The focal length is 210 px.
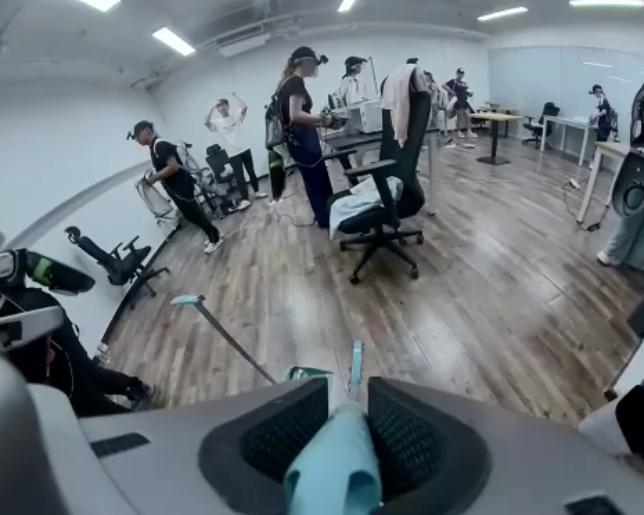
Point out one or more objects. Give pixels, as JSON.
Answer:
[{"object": "dustpan", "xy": [306, 374]}]

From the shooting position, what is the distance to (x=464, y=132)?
4.138 metres

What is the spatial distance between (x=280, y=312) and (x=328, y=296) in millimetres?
346

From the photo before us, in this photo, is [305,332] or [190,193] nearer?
[305,332]

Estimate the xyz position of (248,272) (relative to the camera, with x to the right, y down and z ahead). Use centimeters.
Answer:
(-67.8, 12.8, 191.0)

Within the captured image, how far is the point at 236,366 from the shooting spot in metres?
1.146

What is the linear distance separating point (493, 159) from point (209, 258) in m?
4.310

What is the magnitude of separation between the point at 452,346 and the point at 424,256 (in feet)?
2.337

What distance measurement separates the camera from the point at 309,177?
1704 mm

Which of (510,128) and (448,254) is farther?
(510,128)

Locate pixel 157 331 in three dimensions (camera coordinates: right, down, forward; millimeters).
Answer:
(-1566, 654, 1666)

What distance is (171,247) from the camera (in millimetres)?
3371

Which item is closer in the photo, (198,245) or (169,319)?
(169,319)

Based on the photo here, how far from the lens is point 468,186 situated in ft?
6.782

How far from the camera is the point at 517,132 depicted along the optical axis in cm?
348.5

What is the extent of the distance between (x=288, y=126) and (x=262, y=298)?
1290 millimetres

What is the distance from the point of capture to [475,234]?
4.595 feet

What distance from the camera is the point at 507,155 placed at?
2.687 metres
